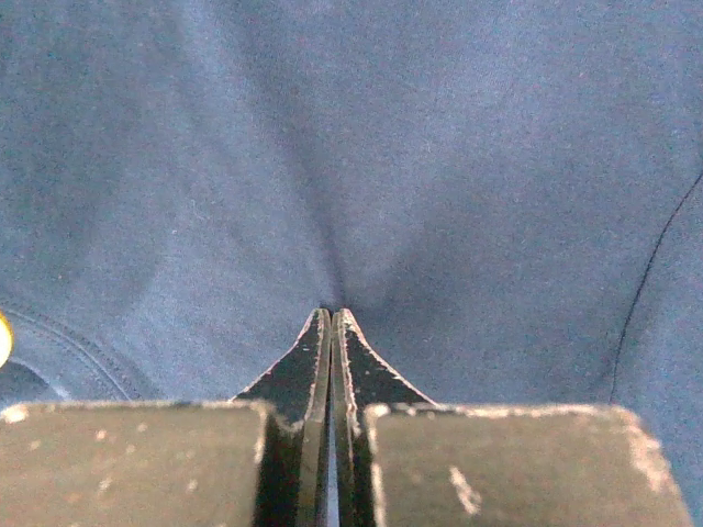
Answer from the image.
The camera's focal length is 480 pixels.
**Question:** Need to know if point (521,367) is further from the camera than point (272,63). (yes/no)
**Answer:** Yes.

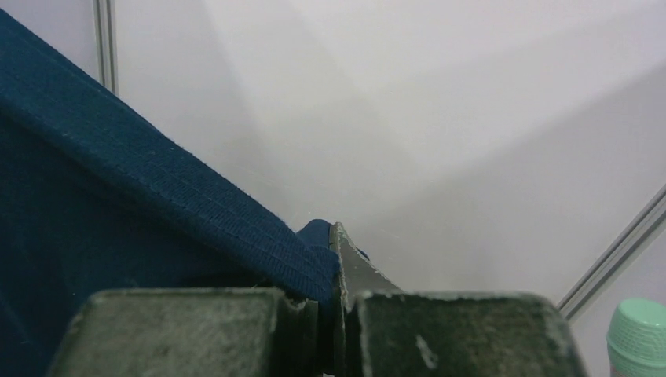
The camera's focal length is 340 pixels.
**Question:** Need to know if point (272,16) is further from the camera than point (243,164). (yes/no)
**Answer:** No.

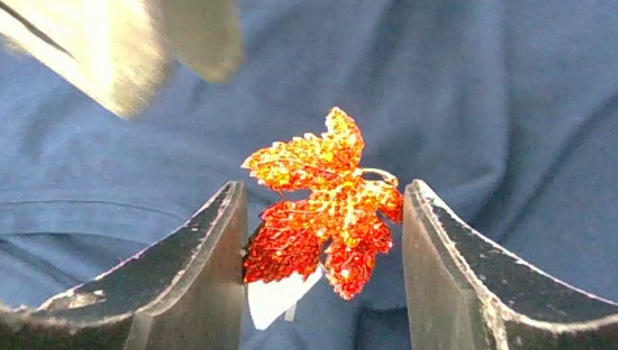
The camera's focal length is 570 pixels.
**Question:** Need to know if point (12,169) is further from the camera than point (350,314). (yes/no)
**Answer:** Yes.

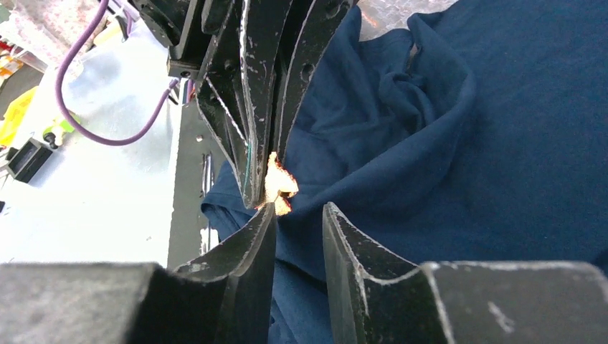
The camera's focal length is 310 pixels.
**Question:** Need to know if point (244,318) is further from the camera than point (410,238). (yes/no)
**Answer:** No.

